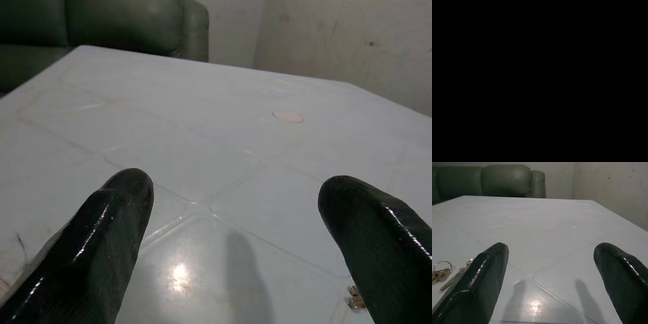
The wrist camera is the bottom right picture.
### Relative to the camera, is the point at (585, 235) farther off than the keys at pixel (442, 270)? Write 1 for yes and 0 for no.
1

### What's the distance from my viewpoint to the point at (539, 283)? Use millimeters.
Around 188 millimeters.

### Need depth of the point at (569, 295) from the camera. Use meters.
It's about 0.171 meters away.

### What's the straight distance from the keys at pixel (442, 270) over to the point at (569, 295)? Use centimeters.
Roughly 18.5 centimeters.

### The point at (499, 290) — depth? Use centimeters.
Around 8.2 centimeters.

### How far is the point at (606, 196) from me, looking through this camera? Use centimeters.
Maybe 84.8 centimeters.

